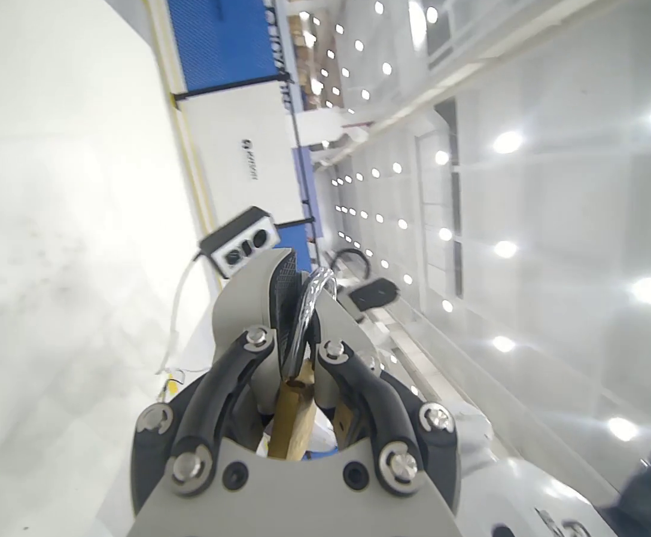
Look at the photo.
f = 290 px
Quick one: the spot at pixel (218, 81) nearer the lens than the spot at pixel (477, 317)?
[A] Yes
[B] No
A
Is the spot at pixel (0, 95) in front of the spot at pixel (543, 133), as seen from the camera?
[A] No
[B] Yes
B
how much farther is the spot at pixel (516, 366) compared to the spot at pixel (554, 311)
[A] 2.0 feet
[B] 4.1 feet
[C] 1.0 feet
B
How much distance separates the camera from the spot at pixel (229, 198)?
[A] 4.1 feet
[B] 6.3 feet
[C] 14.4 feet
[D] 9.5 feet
D
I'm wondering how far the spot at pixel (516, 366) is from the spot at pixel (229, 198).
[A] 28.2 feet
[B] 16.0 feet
A
